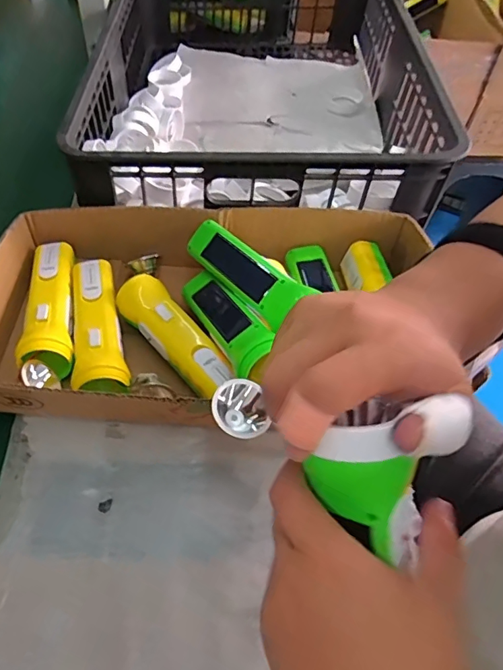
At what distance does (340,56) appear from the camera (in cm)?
88.3

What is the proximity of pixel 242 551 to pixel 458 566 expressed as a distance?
7.06 inches

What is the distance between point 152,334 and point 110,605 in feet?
0.751

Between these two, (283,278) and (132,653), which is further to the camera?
(283,278)

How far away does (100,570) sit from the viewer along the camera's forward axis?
0.340 metres

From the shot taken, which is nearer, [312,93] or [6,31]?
[312,93]

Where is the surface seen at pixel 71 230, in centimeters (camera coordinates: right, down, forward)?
(-20.0, -11.1, 50.4)

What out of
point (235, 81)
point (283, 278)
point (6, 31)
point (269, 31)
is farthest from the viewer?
point (6, 31)

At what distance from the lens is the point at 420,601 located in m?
0.200

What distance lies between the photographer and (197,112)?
760 mm

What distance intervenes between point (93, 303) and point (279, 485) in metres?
0.298

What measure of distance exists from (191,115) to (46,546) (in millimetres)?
649

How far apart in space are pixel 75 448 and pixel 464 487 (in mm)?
390

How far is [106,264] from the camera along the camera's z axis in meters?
0.494

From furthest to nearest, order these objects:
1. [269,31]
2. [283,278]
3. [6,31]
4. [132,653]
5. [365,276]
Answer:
[6,31] > [269,31] > [365,276] > [283,278] > [132,653]

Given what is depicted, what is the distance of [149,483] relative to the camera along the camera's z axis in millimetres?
389

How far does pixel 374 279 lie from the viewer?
0.484m

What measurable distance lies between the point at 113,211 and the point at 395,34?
1.506 ft

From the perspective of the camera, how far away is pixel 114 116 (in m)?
0.637

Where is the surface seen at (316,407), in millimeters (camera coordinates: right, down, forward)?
(23, 29, 191)

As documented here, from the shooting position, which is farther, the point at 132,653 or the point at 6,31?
the point at 6,31

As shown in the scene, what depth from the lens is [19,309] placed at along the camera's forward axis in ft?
1.566

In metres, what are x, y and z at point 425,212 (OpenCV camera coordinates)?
(0.169, -0.122, 0.528)
